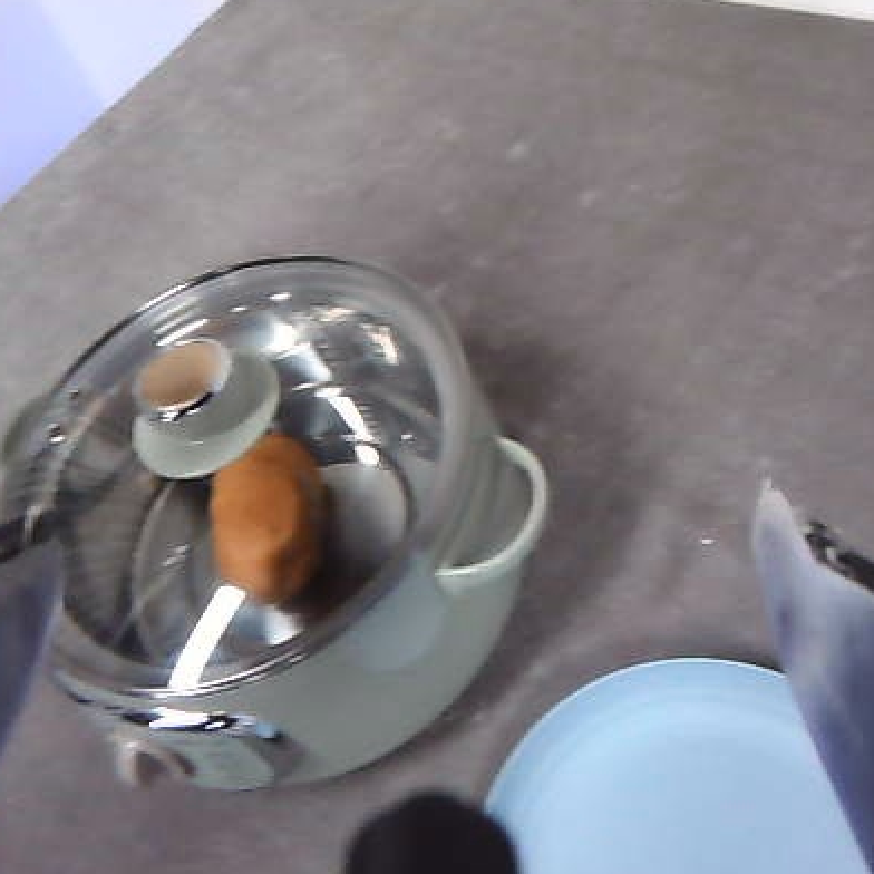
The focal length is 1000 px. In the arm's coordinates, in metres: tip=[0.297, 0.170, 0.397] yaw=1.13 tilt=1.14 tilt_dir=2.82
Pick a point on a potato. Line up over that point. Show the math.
Potato: pixel (270, 516)
Going straight down, the gripper lands: below the image
Gap right in the image ≈ -0.136 m
Gap up in the image ≈ 0.198 m
Image right, in the arm's axes = (cos(yaw), sin(yaw)) = (cos(1.13), sin(1.13)) = (0.427, 0.904)
Image up, in the arm's axes = (-sin(yaw), cos(yaw)) = (-0.904, 0.427)
Move = gap right × image right + gap up × image up = -0.136 × (0.427, 0.904) + 0.198 × (-0.904, 0.427) = (-0.237, -0.038) m
New position = tip + move = (0.297, 0.170) + (-0.237, -0.038) = (0.060, 0.132) m
Distance to move = √((-0.237)² + (-0.038)²) = 0.240 m
Lined up to begin with (within 0.02 m)? 0.240 ≥ 0.02, so no
